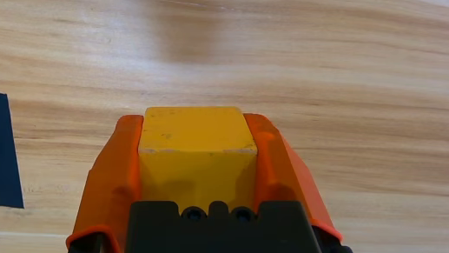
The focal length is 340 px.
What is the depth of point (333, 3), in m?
0.205
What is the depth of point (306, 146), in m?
0.253
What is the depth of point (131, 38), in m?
0.212
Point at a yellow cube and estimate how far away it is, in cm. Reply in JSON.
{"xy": [198, 150], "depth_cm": 11.0}
